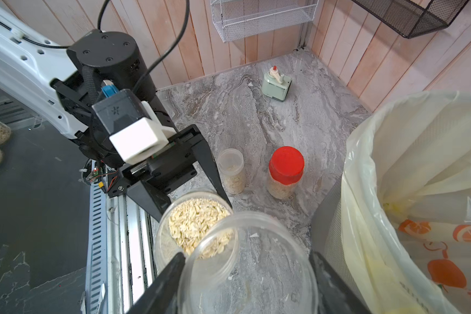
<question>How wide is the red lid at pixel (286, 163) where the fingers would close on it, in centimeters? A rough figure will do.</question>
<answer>~7 centimeters</answer>
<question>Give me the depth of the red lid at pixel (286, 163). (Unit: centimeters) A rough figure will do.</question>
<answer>~36 centimeters</answer>
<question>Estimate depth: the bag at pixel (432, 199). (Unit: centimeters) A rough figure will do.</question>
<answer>~32 centimeters</answer>
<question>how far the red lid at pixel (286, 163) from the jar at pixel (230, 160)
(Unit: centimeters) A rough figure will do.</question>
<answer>~12 centimeters</answer>
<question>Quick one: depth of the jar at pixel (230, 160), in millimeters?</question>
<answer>~383 millimeters</answer>
